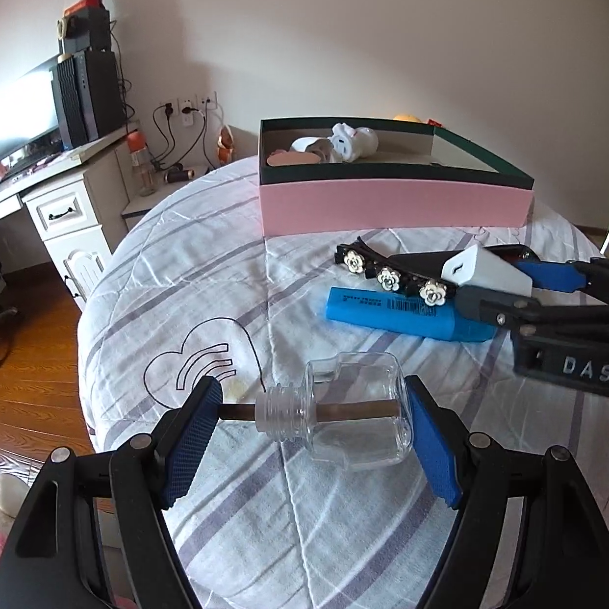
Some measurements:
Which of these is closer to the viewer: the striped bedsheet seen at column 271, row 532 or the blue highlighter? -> striped bedsheet
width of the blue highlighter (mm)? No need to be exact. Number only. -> 22
